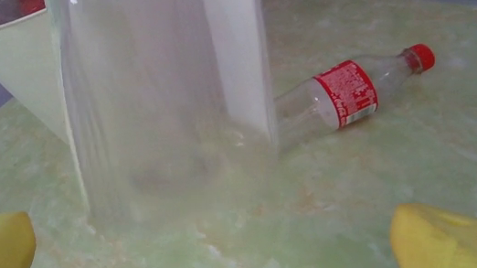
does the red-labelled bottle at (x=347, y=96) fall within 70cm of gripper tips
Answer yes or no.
Yes.

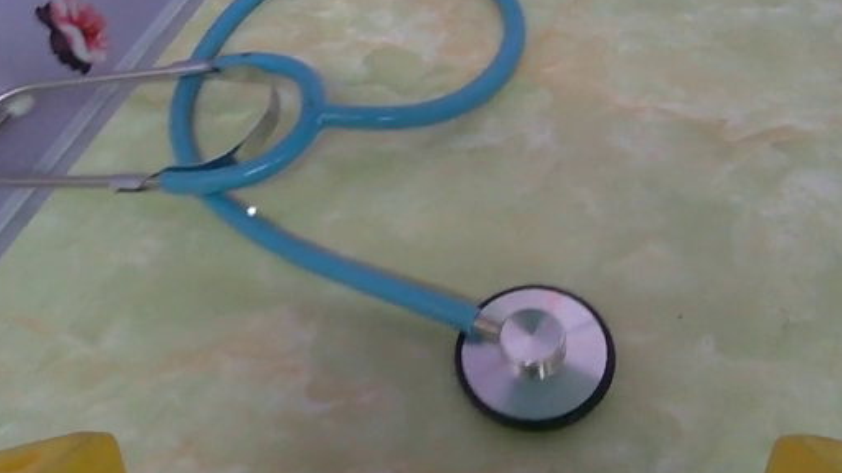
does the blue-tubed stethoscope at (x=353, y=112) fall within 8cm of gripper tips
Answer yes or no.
No.

